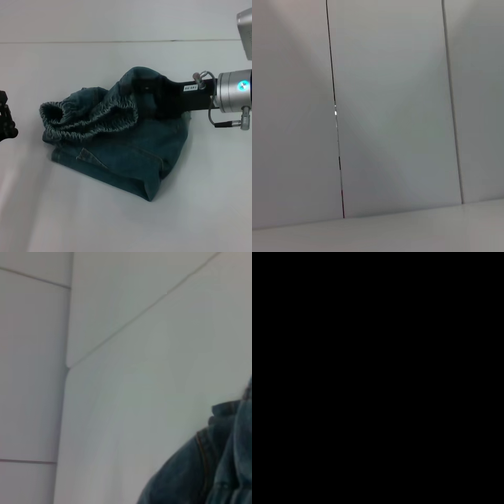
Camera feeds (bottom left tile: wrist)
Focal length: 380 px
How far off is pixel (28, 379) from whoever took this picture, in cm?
Maybe 78.8 cm.
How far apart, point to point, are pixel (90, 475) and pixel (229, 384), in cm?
Around 33.5 cm.
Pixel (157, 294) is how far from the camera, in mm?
The camera is 513 mm from pixel (157, 294).
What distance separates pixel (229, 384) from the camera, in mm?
Somewhere near 360 mm.
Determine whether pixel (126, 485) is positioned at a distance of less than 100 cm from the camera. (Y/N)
Y
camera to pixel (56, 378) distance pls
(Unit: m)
Around 0.819 m.
